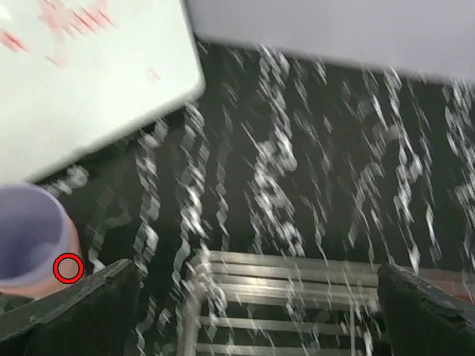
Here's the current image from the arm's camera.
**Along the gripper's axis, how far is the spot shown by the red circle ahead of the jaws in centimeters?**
12.6

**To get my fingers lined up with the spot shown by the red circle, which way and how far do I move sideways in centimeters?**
left: 17.8

